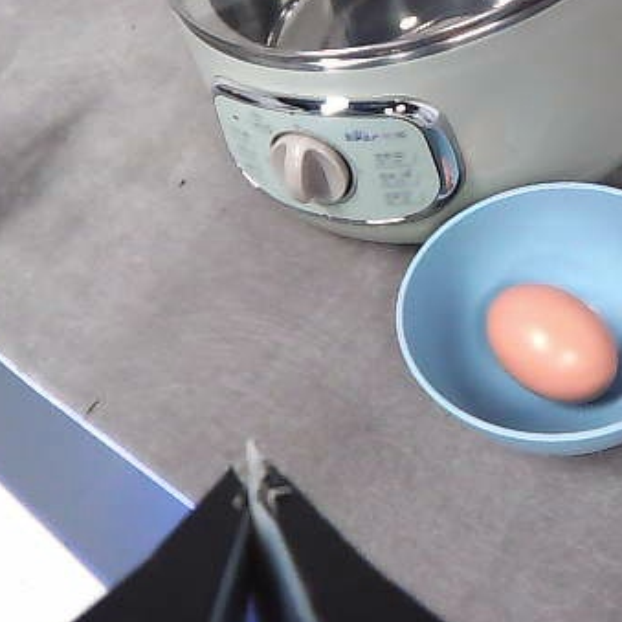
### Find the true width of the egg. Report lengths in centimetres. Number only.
4.2

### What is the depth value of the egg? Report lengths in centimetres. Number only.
33.3

